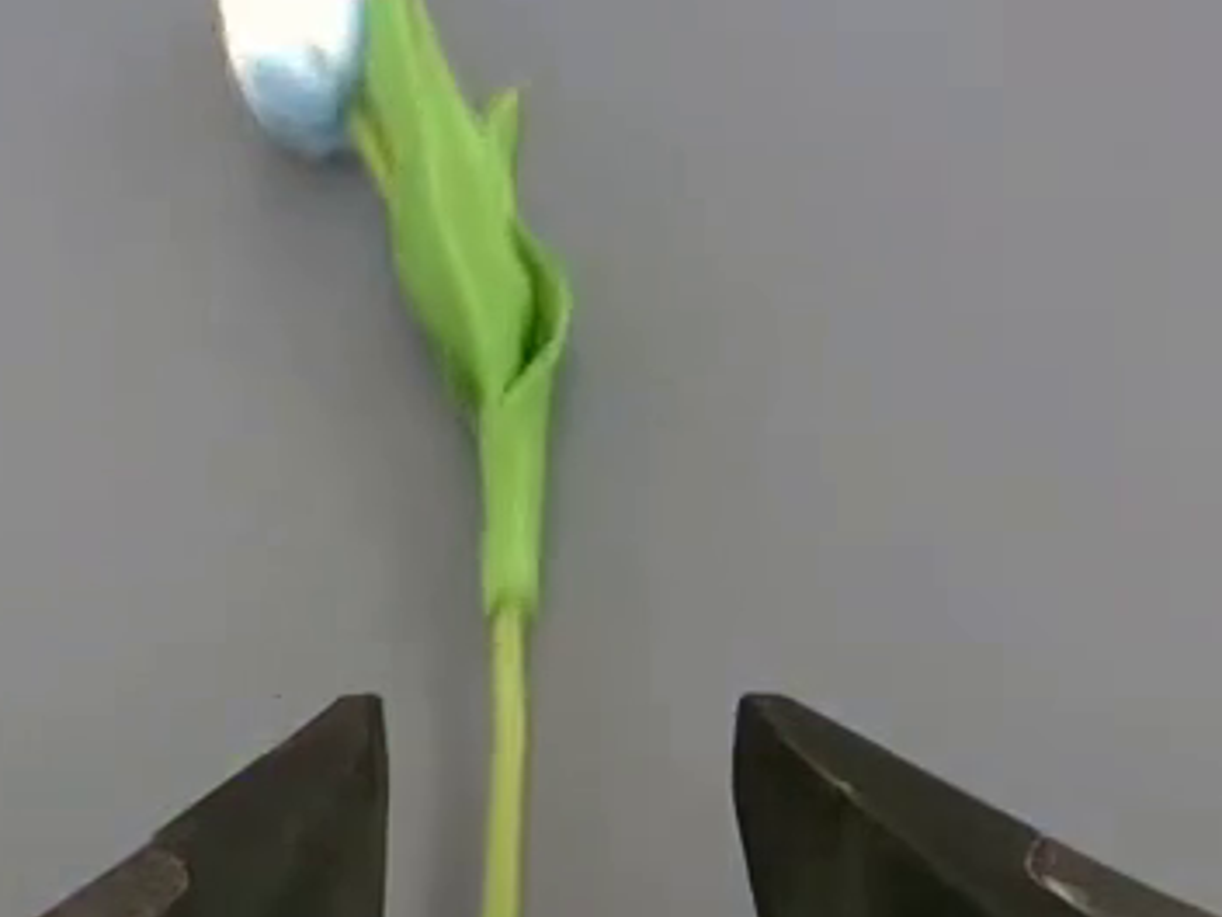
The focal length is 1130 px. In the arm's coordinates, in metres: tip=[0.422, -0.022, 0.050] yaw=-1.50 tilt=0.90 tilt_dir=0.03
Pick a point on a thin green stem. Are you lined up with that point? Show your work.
Thin green stem: pixel (505, 783)
Spot straight below the gripper: (521, 874)
Offset right in the picture ~ -0.001 m
Offset up in the picture ~ 0.012 m
Picture right, in the arm's axes = (cos(yaw), sin(yaw)) = (cos(-1.50), sin(-1.50)) = (0.071, -0.997)
Picture up, in the arm's axes = (-sin(yaw), cos(yaw)) = (0.997, 0.071)
Move = offset right * picture right + offset up * picture up = -0.001 * (0.071, -0.997) + 0.012 * (0.997, 0.071) = (0.012, 0.002) m
Goal = tip + move = (0.422, -0.022) + (0.012, 0.002) = (0.434, -0.020) m
Distance to move = sqrt(0.012**2 + 0.002**2) = 0.012 m
Lined up (within 0.02 m)? 0.012 < 0.02, so yes
